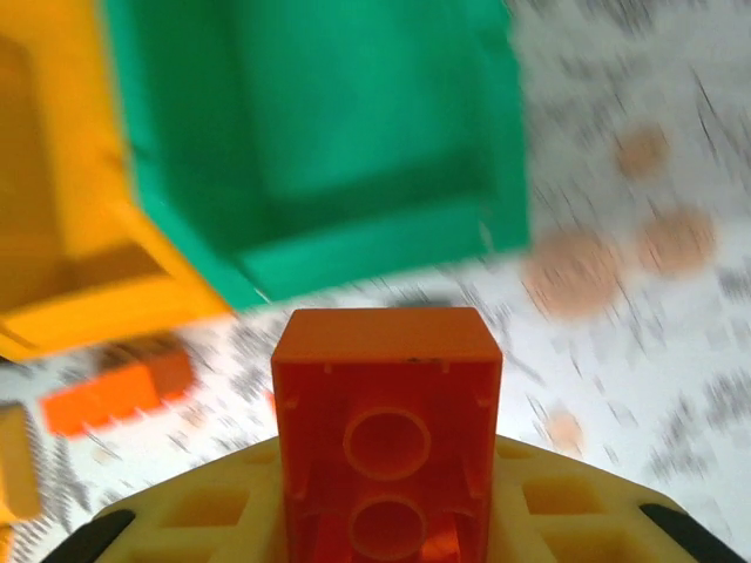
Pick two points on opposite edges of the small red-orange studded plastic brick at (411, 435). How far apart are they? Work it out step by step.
True span: about 3.1 cm
Edge pixels: (279, 435), (494, 435)
Apparent span = 494 - 279 = 215 px
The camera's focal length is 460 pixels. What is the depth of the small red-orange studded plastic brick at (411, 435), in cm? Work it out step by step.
Depth = focal length * true span / apparent span = 460 * 3.1 / 215 = 6.6 cm
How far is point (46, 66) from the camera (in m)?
0.244
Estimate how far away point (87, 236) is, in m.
0.240
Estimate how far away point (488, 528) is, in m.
0.065
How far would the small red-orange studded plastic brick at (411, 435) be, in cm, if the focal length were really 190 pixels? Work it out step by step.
Depth = focal length * true span / apparent span = 190 * 3.1 / 215 = 2.7 cm
